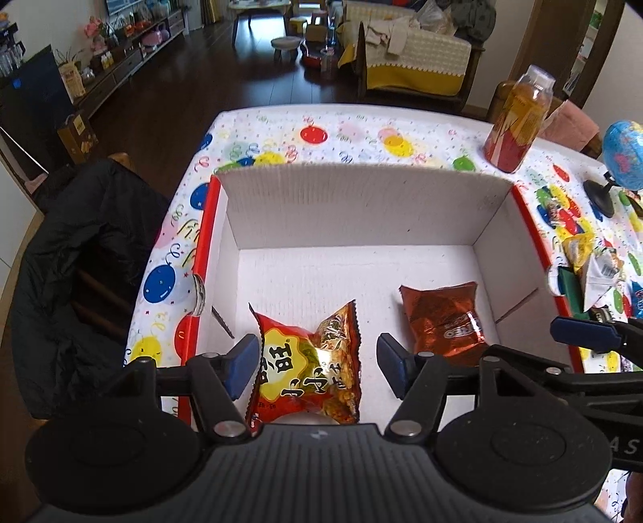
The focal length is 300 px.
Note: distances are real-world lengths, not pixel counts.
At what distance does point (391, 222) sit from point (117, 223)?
1.279 feet

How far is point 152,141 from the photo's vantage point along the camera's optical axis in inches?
60.95

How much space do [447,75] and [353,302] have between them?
1.968 m

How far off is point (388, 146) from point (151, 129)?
1856 mm

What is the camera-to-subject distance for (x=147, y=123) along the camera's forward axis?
1658mm

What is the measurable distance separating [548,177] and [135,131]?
2194mm

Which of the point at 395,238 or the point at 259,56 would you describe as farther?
the point at 259,56

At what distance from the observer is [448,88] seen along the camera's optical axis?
1.603 meters

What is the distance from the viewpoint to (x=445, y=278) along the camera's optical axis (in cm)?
30.3

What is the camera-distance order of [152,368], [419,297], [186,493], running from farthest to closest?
[419,297] > [152,368] > [186,493]

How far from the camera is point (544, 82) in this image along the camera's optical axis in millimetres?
270

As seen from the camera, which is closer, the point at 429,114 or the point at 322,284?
the point at 322,284

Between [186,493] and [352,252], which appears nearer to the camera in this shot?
[186,493]

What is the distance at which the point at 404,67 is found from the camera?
4.970ft

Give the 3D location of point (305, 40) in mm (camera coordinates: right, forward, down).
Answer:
(-125, 2232, -2144)

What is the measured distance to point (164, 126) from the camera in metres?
1.629

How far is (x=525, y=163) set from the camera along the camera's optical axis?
0.429 metres

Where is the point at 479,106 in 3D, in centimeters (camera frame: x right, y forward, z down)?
(119.8, 177.2, -121.1)

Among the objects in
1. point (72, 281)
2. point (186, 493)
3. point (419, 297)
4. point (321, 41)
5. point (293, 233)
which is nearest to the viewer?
point (186, 493)

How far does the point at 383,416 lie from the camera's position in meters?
0.232

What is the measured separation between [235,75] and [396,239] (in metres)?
2.404

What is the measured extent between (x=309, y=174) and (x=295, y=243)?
9.0 centimetres

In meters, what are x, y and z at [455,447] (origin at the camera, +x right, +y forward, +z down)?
(0.028, 0.050, 0.037)
